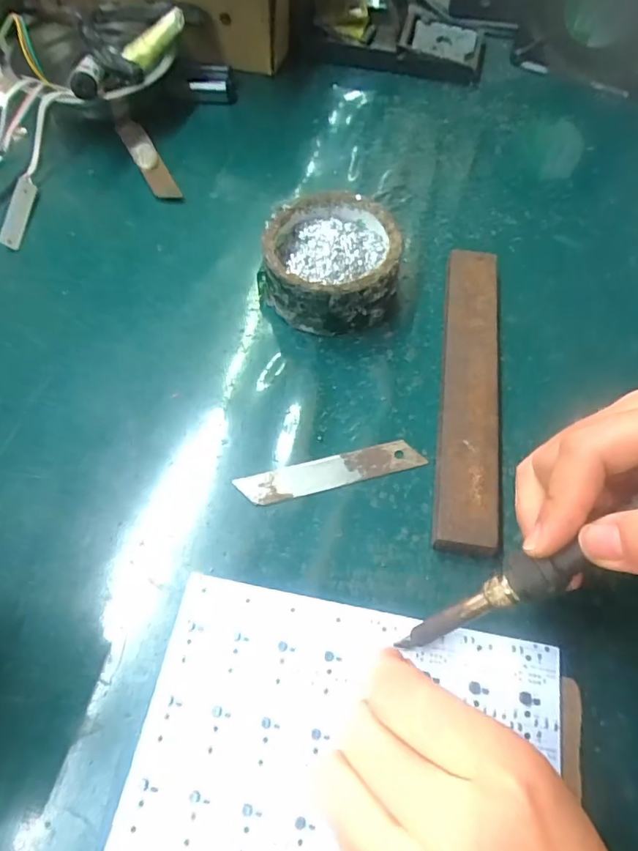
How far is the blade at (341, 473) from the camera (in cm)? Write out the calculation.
Edges: (242, 494), (417, 451)
Physical size ≈ 9.8 cm
Size in pixels = √((417 - 242)² + (494 - 451)²) = 180 px
Focal length ≈ 530 px
Distance = focal length · physical size / size in pixels = 530 · 9.8 / 180 = 28.9 cm
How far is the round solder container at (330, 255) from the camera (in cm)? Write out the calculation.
Edges: (260, 265), (400, 265)
Physical size ≈ 8.8 cm
Size in pixels = 400 - 260 = 140 px
Distance = focal length · physical size / size in pixels = 530 · 8.8 / 140 = 33.3 cm
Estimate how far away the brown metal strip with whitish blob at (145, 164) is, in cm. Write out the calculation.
Edges: (124, 121), (171, 200)
Physical size ≈ 7.0 cm
Size in pixels = √((171 - 124)² + (200 - 121)²) = 92 px
Distance = focal length · physical size / size in pixels = 530 · 7.0 / 92 = 40.3 cm
